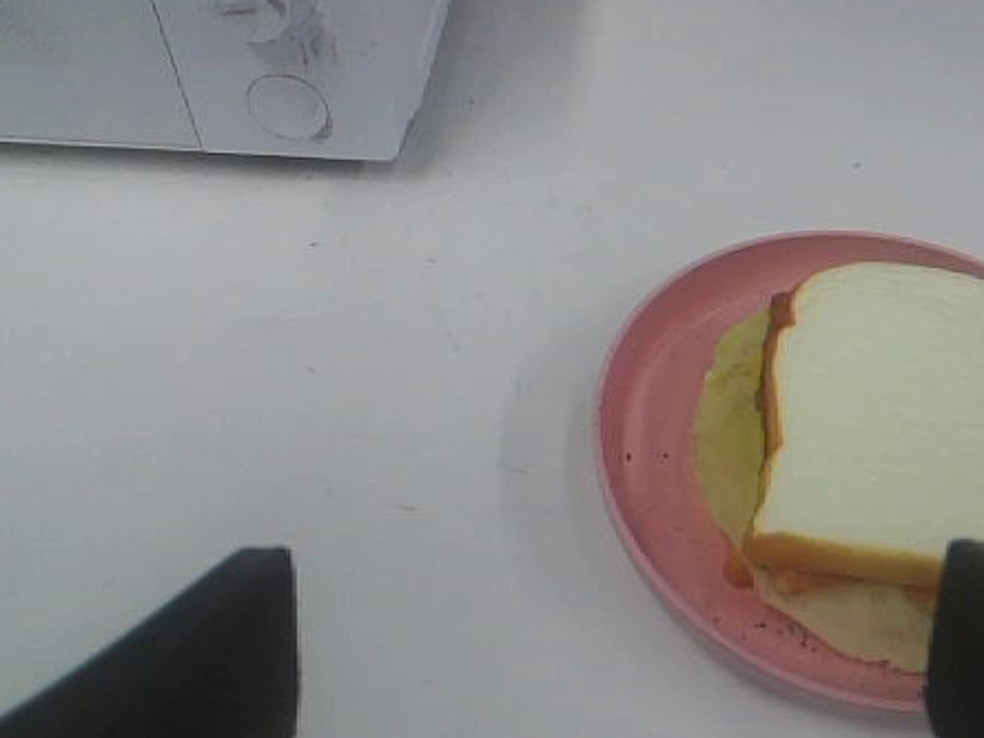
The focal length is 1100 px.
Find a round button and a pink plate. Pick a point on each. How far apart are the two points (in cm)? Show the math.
Round button: pixel (289, 107), depth ≈ 50.1 cm
Pink plate: pixel (657, 362), depth ≈ 44.5 cm
Gap in the image plane ≈ 19.9 cm
Depth gap = 50.1 − 44.5 = 5.6 cm
Total distance = √(gap in the image plane² + depth gap²) = √(19.9² + 5.6²) = 20.7 cm
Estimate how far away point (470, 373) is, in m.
0.459
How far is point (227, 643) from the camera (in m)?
0.098
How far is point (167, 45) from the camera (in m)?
0.482
